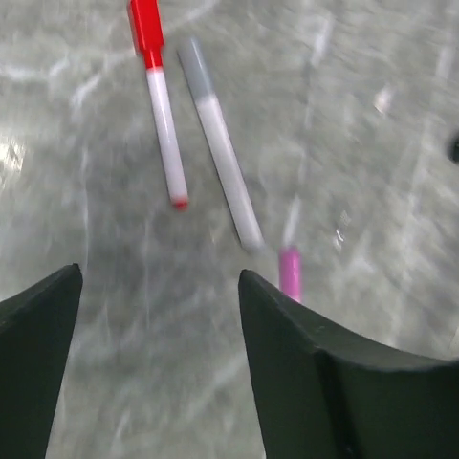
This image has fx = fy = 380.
What distance lies between the lilac cap and the tips of the gripper? No need to be exact. Tell me briefly.
Answer: Around 11 centimetres to the lilac cap.
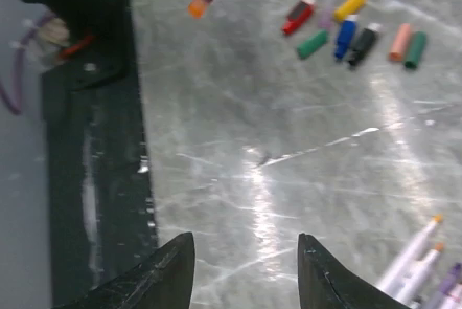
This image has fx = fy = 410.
What distance lies between the red pen and the tips of the gripper? No need to be exact. Tell me briefly.
Answer: Around 31 centimetres to the red pen.
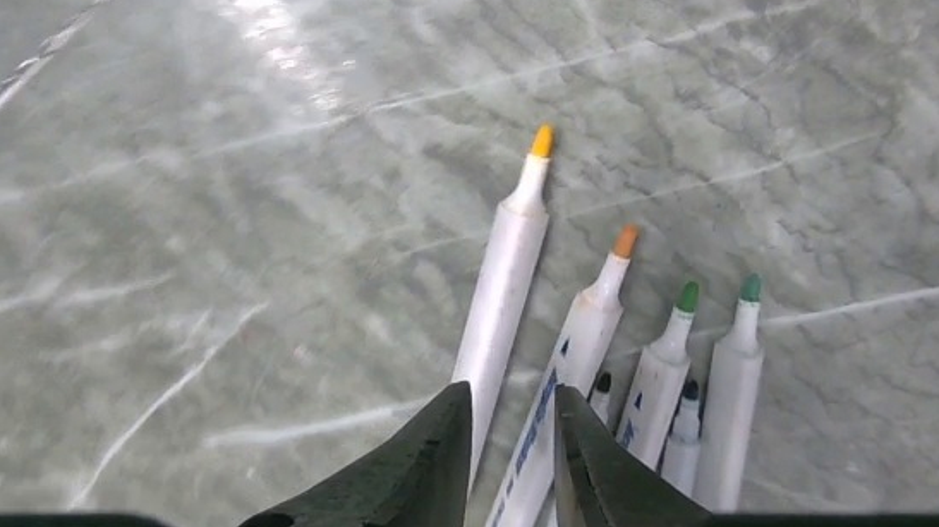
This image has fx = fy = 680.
What distance lies between the white pen near x=517, y=230 and the tips of the gripper? No need to be exact. Tell me briefly.
Answer: Around 4 centimetres to the white pen near x=517, y=230.
